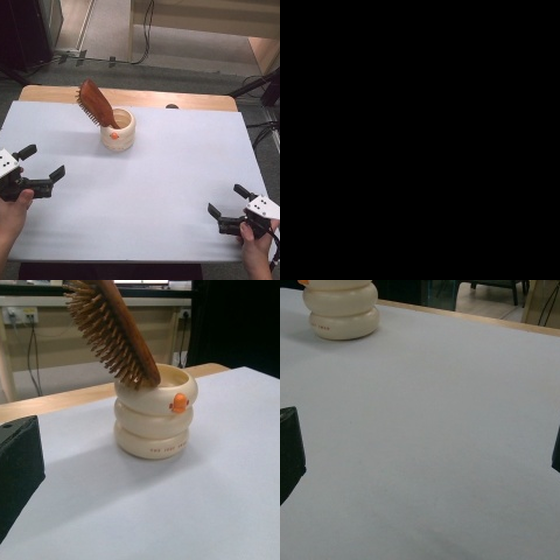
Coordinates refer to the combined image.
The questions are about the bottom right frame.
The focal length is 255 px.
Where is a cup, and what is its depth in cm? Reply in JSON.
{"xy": [341, 309], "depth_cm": 32.8}
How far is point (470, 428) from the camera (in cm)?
20.8
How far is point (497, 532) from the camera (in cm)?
14.0
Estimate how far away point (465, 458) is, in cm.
18.3
